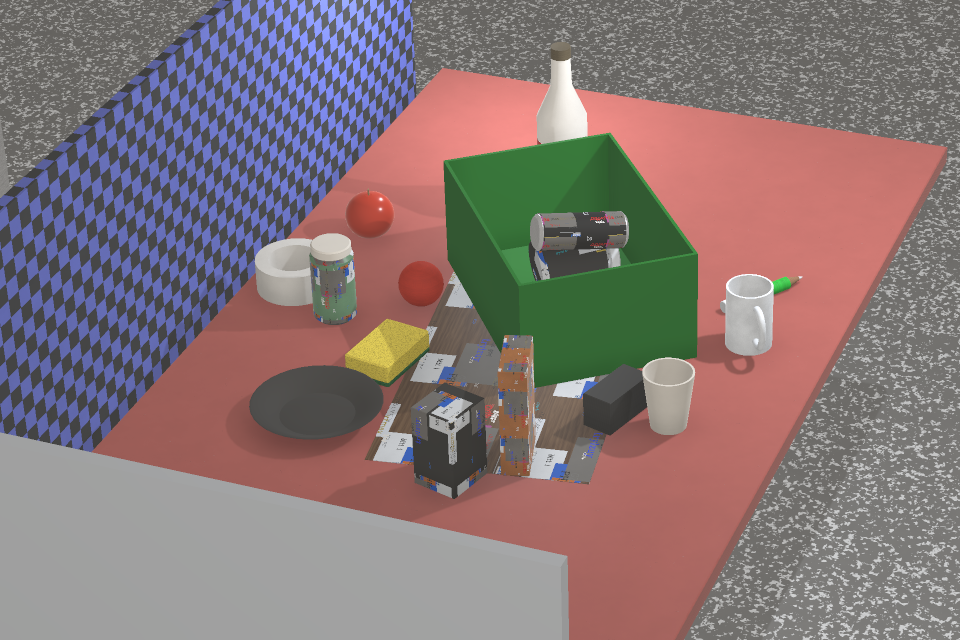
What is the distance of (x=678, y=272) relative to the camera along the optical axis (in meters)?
3.861

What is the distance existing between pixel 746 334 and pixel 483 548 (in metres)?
1.099

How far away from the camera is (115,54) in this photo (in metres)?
6.517

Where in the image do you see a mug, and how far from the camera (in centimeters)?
(749, 314), 390.9 centimeters

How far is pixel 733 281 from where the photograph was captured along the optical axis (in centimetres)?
394.4

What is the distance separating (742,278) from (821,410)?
4.106 feet

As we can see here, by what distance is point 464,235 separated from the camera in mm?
4060

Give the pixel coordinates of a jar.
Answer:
(333, 279)

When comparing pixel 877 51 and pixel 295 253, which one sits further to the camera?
pixel 877 51

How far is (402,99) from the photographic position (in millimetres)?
4756

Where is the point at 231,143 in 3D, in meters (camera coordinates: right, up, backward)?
(-0.371, 0.264, -4.161)

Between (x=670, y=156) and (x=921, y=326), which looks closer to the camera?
(x=670, y=156)

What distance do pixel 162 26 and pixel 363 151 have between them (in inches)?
83.47

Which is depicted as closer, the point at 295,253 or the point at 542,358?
the point at 542,358

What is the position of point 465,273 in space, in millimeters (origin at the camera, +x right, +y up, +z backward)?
(-21, 68, -4098)

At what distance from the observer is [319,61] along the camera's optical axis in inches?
173.49

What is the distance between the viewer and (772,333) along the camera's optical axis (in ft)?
13.100

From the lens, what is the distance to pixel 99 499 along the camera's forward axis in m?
3.095

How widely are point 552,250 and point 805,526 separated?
1099mm
